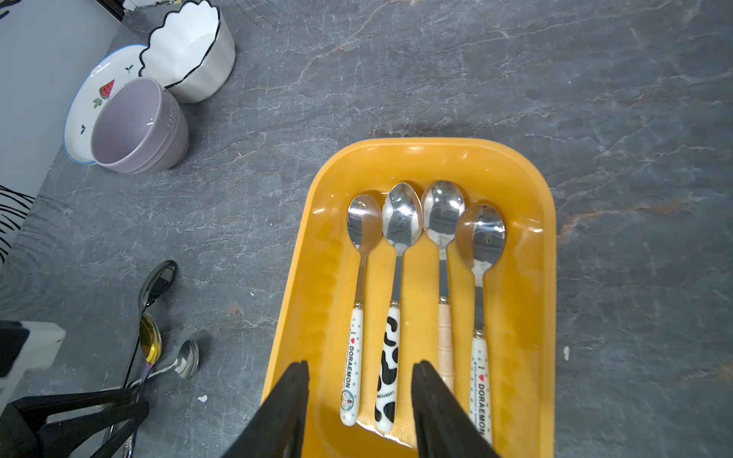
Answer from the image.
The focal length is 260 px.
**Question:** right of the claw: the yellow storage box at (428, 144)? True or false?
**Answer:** true

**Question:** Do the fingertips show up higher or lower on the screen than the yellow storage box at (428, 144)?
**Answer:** In the camera image, the fingertips appear lower than the yellow storage box at (428, 144).

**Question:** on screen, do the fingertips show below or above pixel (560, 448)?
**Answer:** The fingertips appear above pixel (560, 448) in the image.

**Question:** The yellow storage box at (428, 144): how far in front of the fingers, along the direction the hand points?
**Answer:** I'd say 0.129 metres.

